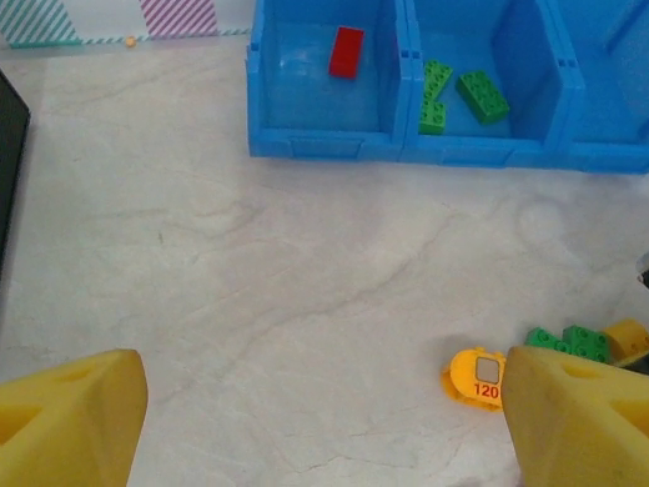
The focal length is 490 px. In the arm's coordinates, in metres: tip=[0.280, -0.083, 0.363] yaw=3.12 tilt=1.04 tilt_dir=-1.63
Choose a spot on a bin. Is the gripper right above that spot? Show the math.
Bin: at (476, 144)
Going straight down, the gripper lands at: (290, 475)
Offset right in the picture ≈ 0.175 m
Offset up in the picture ≈ 0.283 m
Picture right, in the arm's axes = (cos(yaw), sin(yaw)) = (cos(3.12), sin(3.12)) = (-1.000, 0.022)
Picture up, in the arm's axes = (-sin(yaw), cos(yaw)) = (-0.022, -1.000)
Move = offset right × picture right + offset up × picture up = 0.175 × (-1.000, 0.022) + 0.283 × (-0.022, -1.000) = (-0.181, -0.279) m
Goal = tip + move = (0.280, -0.083) + (-0.181, -0.279) = (0.099, -0.362) m
Length of the move = √((-0.181)² + (-0.279)²) = 0.333 m
Lined up (within 0.02 m)? 0.333 ≥ 0.02, so no
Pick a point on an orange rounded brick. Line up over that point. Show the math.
Orange rounded brick: at (476, 376)
Going straight down, the gripper lands at: (290, 475)
Offset right in the picture ≈ 0.148 m
Offset up in the picture ≈ 0.068 m
Picture right, in the arm's axes = (cos(yaw), sin(yaw)) = (cos(3.12), sin(3.12)) = (-1.000, 0.022)
Picture up, in the arm's axes = (-sin(yaw), cos(yaw)) = (-0.022, -1.000)
Move = offset right × picture right + offset up × picture up = 0.148 × (-1.000, 0.022) + 0.068 × (-0.022, -1.000) = (-0.149, -0.065) m
Goal = tip + move = (0.280, -0.083) + (-0.149, -0.065) = (0.131, -0.148) m
Length of the move = √((-0.149)² + (-0.065)²) = 0.163 m
Lined up before the move (within 0.02 m)? 0.163 ≥ 0.02, so no
